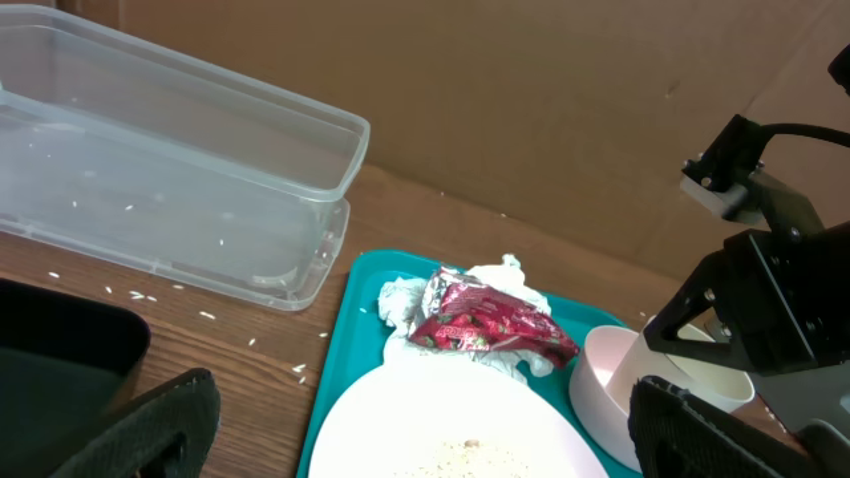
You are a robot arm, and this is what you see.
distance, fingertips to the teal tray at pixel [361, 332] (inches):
9.6
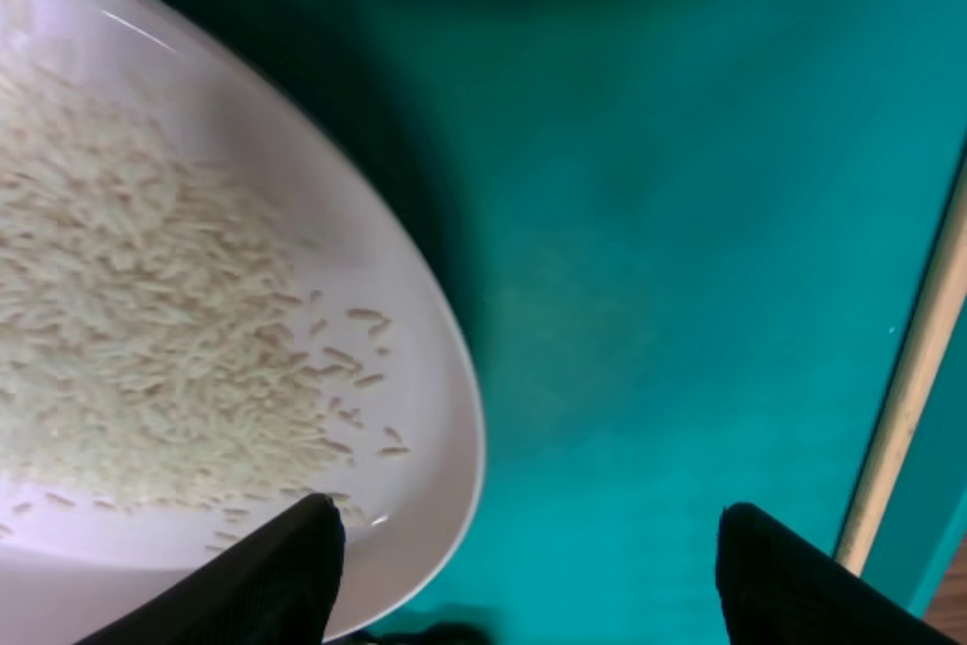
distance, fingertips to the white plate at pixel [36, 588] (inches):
6.3
